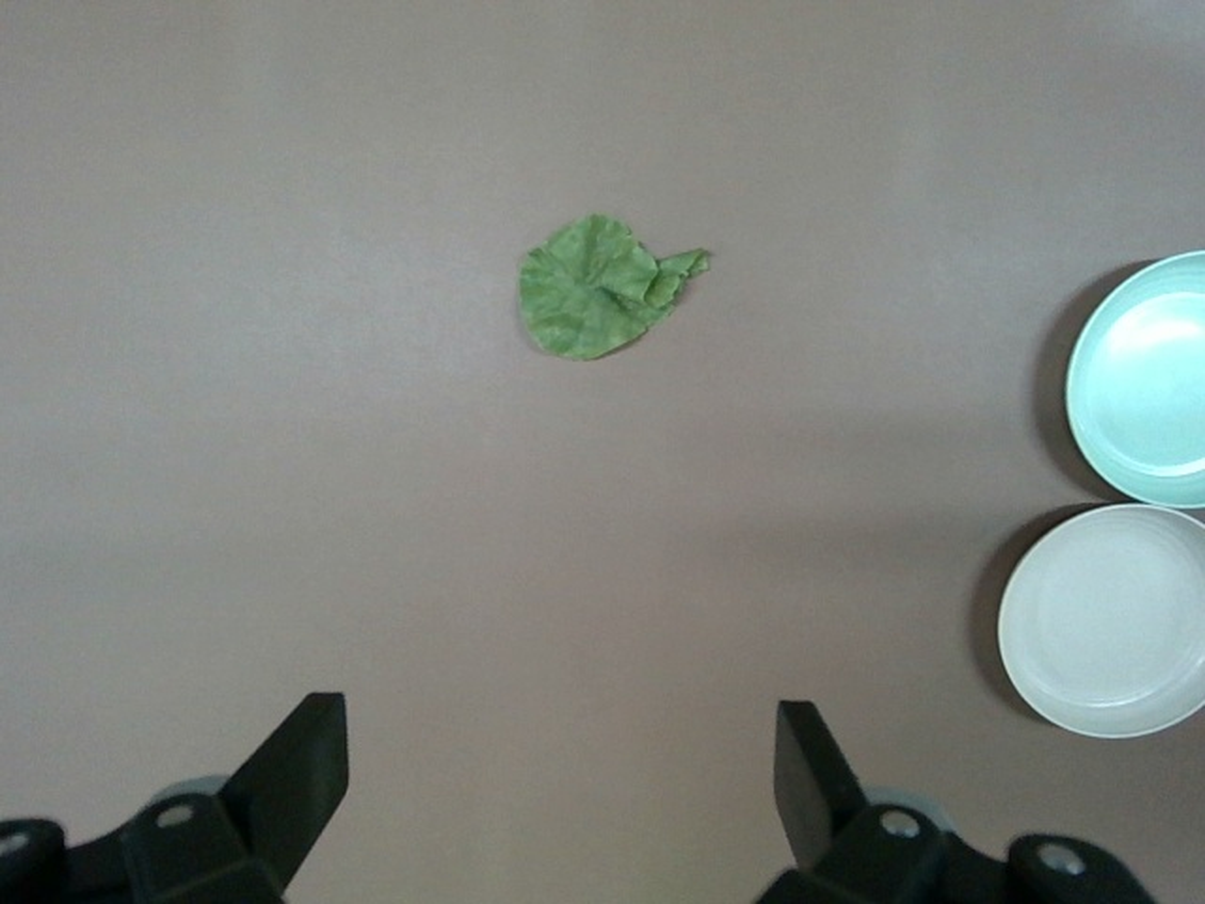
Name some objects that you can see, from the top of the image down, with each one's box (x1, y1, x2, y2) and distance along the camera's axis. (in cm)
- green leaf: [520, 215, 708, 360], 58.0 cm
- turquoise bowl: [1066, 250, 1205, 508], 57.6 cm
- white bowl: [998, 505, 1205, 738], 60.2 cm

